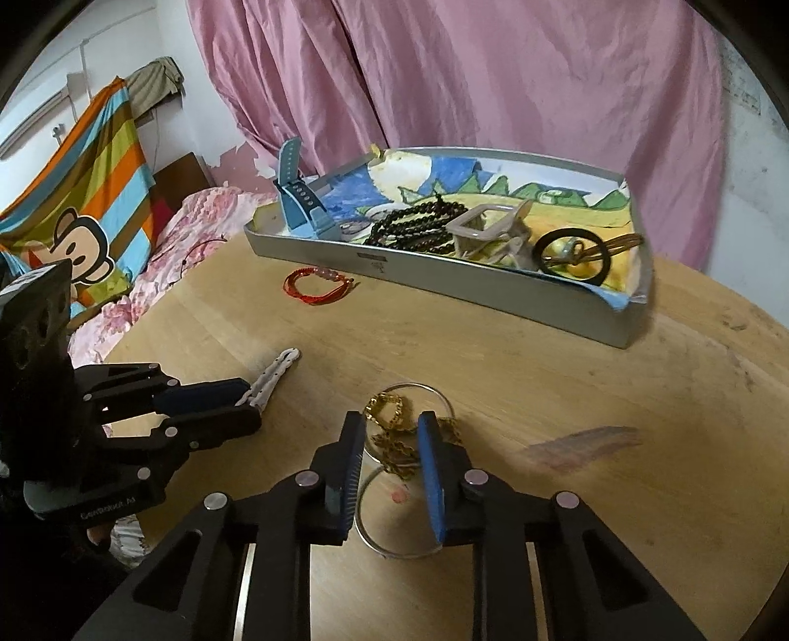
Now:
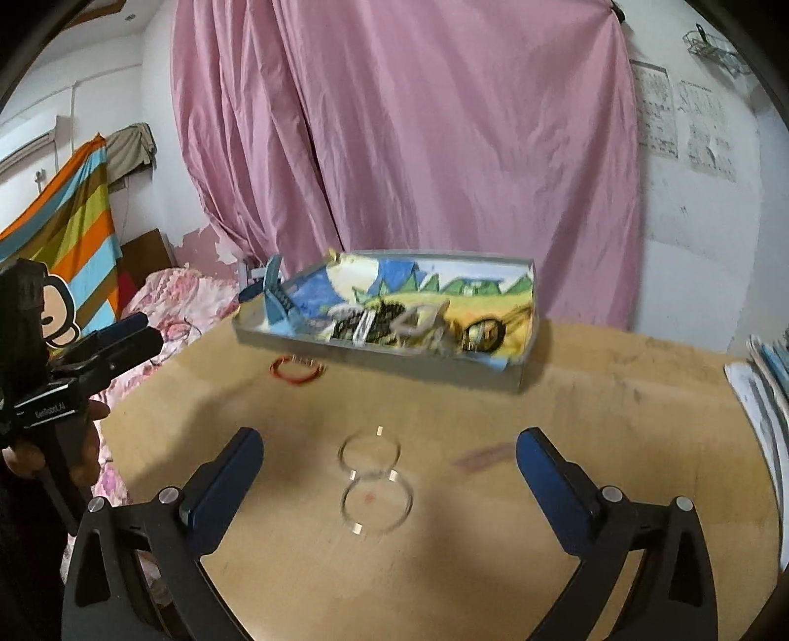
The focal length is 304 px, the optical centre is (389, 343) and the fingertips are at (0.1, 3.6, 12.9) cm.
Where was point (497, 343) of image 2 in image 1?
[603, 272]
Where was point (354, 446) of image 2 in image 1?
[385, 404]
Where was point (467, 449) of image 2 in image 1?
[550, 429]
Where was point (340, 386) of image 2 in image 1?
[373, 310]
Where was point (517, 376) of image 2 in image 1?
[629, 321]
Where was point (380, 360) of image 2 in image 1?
[430, 272]
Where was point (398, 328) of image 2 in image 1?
[458, 230]
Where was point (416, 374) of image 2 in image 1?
[480, 297]
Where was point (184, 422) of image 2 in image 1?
[182, 358]
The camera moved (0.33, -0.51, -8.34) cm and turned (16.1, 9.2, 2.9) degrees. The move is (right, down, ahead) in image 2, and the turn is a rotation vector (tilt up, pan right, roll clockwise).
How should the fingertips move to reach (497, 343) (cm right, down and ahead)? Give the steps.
Same point in image 1: (603, 272)
Lens distortion: too large to triangulate
Estimated depth ≈ 24.6 cm
Right of the camera ≈ 9.2 cm
Down from the camera ≈ 0.0 cm
Offset = (right, down, depth) - fingertips = (9.2, 0.0, 24.6) - (0.1, 3.6, 12.9) = (9.1, -3.6, 11.7) cm
Would closing now pinch that exact spot? no
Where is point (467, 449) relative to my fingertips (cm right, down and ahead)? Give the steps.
Same point in image 1: (550, 429)
Lens distortion: significant, but it mostly cancels in the depth
Corrected for the turn = (550, 429) rotated by (-16.1, -9.2, -2.9) degrees = (513, 513)
Parallax in y = 513 - 449 = 64 px
Pixels from centre = 513 - 343 = 170 px
Depth = (focal length × move down - pixels from centre × move ahead) / parallax = (304 × (-0.51) - 170 × (-8.34)) / 64 = (-155.04 - (-1417.8)) / 64 = 1262.76 / 64 = 19.7 cm
Right of the camera ≈ 5.4 cm
Down from the camera ≈ 7.3 cm
Offset = (right, down, depth) - fingertips = (5.4, 7.3, 19.7) - (0.1, 3.6, 12.9) = (5.3, 3.7, 6.8) cm
Would closing now pinch that exact spot? no
